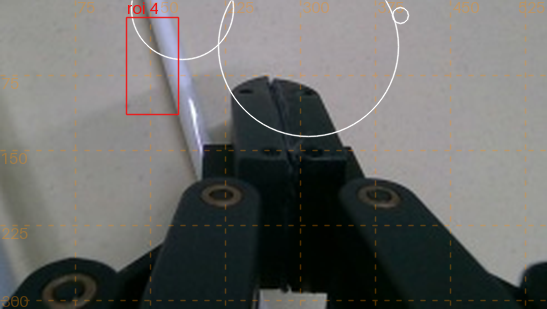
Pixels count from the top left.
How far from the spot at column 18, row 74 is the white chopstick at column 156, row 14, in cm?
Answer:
Approx. 3.4 centimetres.
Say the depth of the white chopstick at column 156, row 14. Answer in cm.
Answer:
Approx. 10.9 centimetres.
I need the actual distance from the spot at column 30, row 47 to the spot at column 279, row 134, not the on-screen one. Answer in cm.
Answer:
Approx. 5.7 centimetres.
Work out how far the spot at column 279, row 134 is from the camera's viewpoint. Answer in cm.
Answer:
Approx. 8.2 centimetres.
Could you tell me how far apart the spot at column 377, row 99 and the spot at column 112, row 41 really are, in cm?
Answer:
Approx. 6.9 centimetres.
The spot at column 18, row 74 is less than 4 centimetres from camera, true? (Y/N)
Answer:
N.
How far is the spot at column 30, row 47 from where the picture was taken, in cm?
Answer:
Approx. 9.5 centimetres.
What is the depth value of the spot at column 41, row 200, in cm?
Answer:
Approx. 8.8 centimetres.
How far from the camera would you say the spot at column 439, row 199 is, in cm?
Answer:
Approx. 13.0 centimetres.
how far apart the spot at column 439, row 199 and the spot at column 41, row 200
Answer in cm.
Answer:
Approx. 9.6 centimetres.
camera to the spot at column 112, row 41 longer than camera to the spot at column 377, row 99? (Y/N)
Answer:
N.
